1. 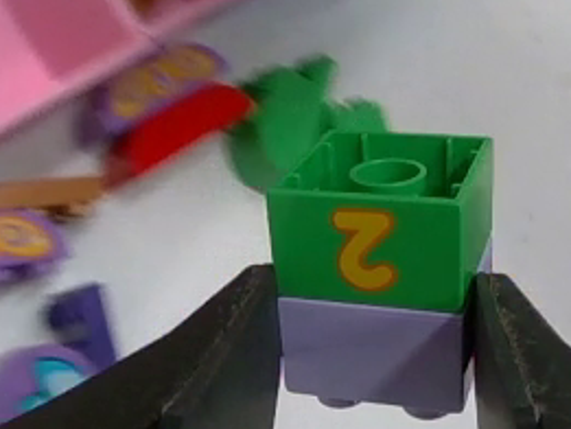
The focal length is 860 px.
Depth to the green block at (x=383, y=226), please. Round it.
~5 in.
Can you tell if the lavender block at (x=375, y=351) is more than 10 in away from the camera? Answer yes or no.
No.
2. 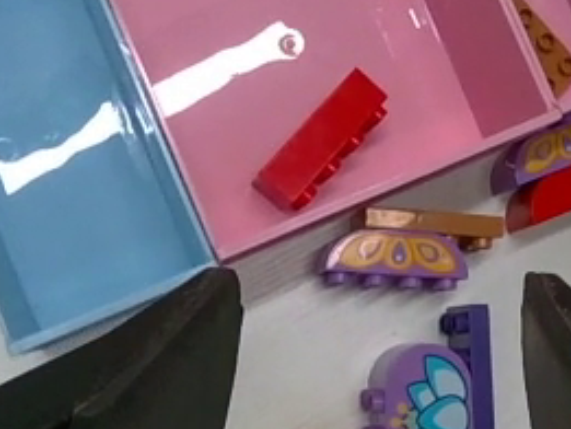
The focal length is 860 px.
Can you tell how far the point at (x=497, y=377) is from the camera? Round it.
~16 in.
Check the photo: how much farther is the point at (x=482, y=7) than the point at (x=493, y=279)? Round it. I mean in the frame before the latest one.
~15 in.
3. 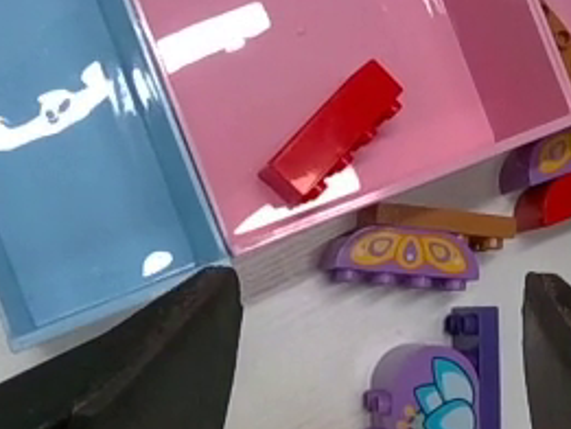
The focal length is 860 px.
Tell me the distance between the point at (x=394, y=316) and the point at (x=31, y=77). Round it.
~7 in.
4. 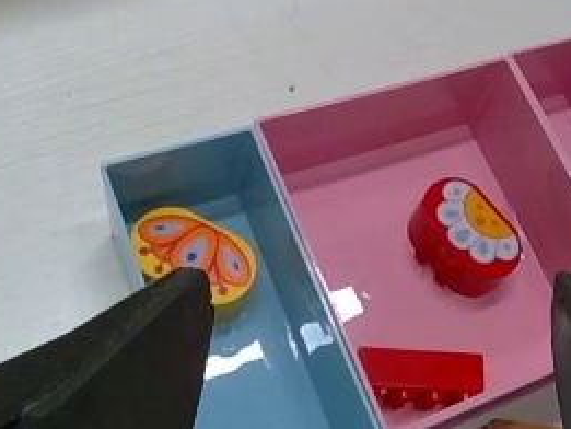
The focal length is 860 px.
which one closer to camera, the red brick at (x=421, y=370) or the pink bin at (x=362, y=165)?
The red brick.
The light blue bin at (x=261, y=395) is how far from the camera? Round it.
~17 in.
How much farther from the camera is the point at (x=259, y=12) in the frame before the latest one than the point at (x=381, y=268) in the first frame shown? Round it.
10 in.
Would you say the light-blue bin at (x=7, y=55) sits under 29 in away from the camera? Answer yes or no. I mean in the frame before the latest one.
Yes.
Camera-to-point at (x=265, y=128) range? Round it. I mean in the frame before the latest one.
~15 in.
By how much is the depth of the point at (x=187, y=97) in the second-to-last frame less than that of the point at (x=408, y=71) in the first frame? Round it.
4 in.
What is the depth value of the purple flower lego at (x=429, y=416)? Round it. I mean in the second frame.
~14 in.
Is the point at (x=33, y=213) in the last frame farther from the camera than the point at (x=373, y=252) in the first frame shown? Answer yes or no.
Yes.
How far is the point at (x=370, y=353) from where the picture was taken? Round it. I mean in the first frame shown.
~6 in.
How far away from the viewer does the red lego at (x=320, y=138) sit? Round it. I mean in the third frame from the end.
~14 in.
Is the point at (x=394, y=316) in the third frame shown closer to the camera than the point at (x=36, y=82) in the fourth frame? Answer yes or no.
Yes.
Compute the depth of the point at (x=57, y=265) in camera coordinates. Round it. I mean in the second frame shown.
~15 in.
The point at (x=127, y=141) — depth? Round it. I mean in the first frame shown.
~14 in.
